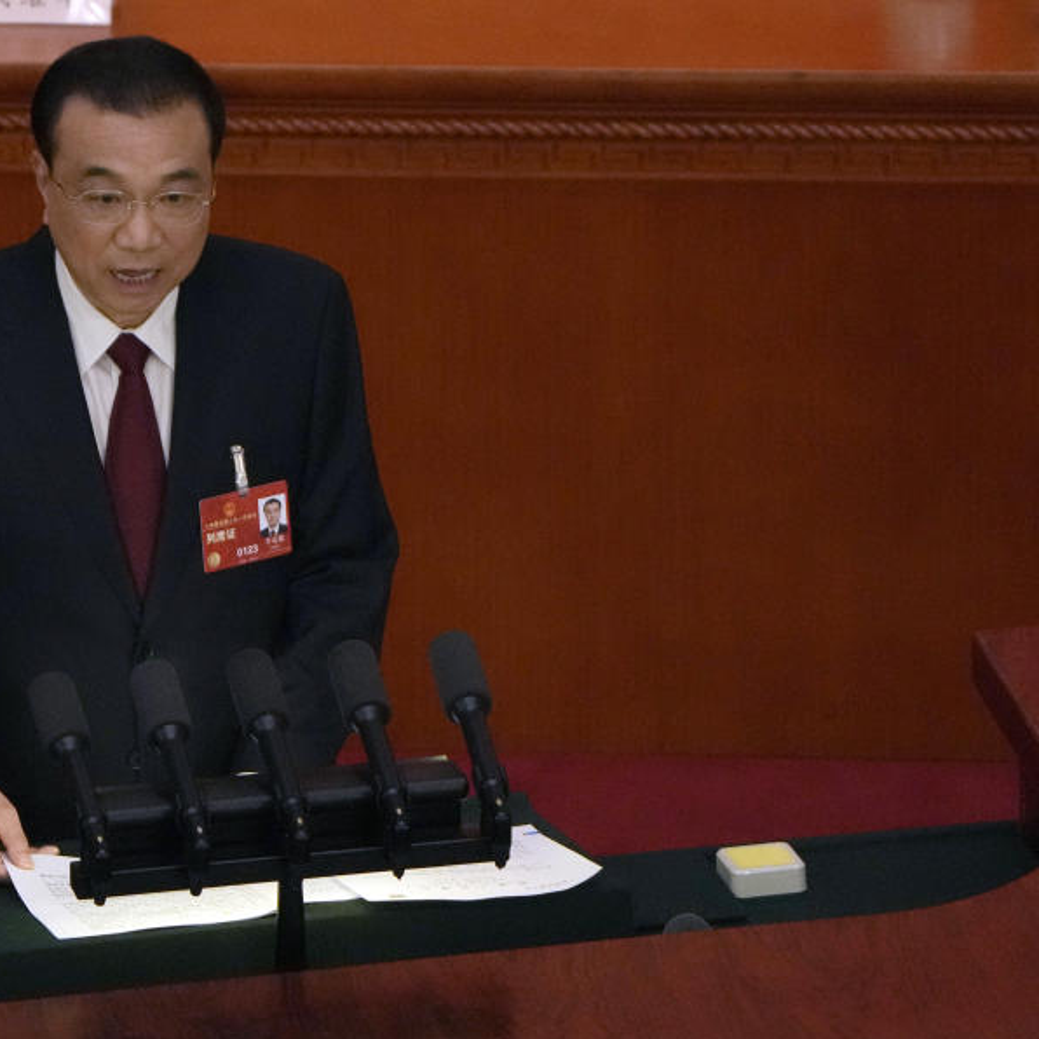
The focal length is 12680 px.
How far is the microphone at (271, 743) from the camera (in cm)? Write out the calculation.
Opposite edges: (242, 651), (307, 860)
Physical size across the view ≈ 16.7 cm
Apparent size = sqrt((307 - 242)^2 + (860 - 651)^2) = 219 px
Distance from the camera = focal length * physical size / apparent size = 12680 * 16.7 / 219 = 966.9 cm
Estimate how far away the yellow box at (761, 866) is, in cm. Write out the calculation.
Opposite edges: (718, 875), (806, 866)
Physical size across the view ≈ 7.2 cm
Apparent size = sqrt((806 - 718)^2 + (875 - 866)^2) = 88 px
Distance from the camera = focal length * physical size / apparent size = 12680 * 7.2 / 88 = 1037.5 cm
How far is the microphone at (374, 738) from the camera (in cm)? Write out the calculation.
Opposite edges: (346, 643), (408, 866)
Physical size across the view ≈ 17.8 cm
Apparent size = sqrt((408 - 346)^2 + (866 - 643)^2) = 231 px
Distance from the camera = focal length * physical size / apparent size = 12680 * 17.8 / 231 = 977.1 cm
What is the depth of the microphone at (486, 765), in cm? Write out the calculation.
Opposite edges: (441, 633), (507, 861)
Physical size across the view ≈ 18.3 cm
Apparent size = sqrt((507 - 441)^2 + (861 - 633)^2) = 237 px
Distance from the camera = focal length * physical size / apparent size = 12680 * 18.3 / 237 = 979.1 cm
